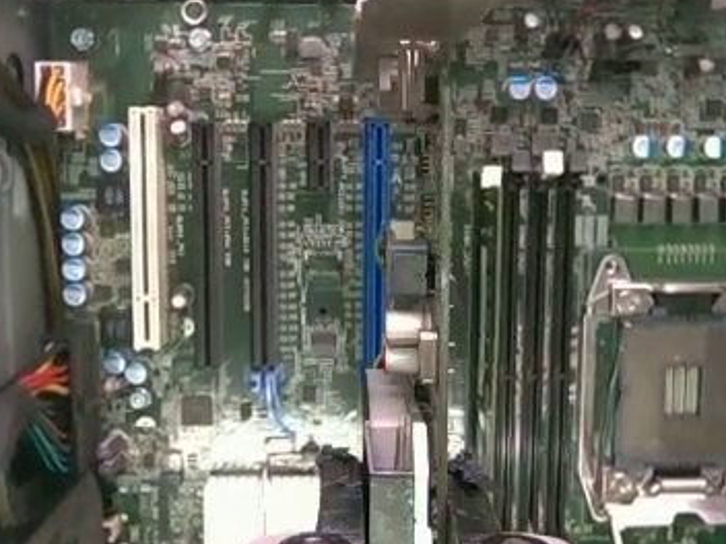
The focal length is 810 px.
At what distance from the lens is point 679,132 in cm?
29.5

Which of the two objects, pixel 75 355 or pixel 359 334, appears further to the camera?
pixel 359 334

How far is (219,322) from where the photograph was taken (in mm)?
297

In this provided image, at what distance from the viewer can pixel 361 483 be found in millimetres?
137

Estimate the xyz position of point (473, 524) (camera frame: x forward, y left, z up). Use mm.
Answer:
(125, -17, -38)

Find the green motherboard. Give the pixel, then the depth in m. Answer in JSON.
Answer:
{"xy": [304, 264], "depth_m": 0.299}

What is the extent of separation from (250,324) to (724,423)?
18.3 centimetres

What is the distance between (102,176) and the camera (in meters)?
0.29

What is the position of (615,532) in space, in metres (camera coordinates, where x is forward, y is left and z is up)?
(0.300, -0.092, -0.095)

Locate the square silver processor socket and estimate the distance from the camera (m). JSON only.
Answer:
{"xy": [679, 384], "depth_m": 0.308}

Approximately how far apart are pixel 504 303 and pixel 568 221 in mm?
38

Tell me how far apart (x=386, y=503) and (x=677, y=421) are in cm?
21.3

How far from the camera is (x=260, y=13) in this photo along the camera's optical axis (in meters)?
0.29

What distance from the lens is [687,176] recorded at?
297mm

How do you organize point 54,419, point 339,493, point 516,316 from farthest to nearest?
point 516,316 → point 54,419 → point 339,493

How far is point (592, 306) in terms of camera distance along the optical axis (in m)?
0.30

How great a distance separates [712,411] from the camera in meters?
0.31

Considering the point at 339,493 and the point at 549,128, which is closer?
the point at 339,493

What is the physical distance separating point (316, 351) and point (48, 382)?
9.3 centimetres
